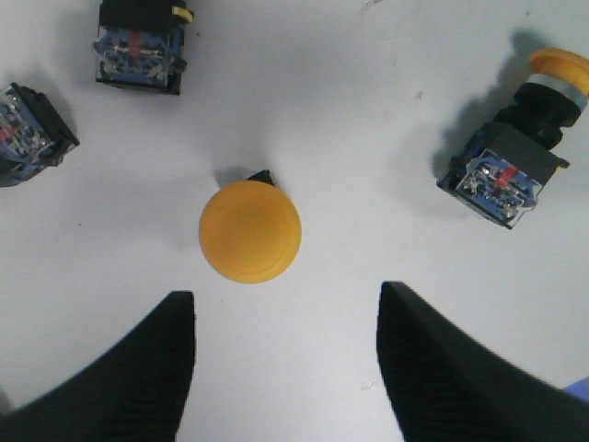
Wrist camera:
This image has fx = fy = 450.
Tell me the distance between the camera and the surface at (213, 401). About 26.1 cm.
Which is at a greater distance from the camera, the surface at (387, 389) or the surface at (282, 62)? The surface at (282, 62).
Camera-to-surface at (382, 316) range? About 12.0 cm.
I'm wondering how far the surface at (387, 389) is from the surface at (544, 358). About 19.2 cm.
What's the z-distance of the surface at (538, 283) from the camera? About 25.4 cm.
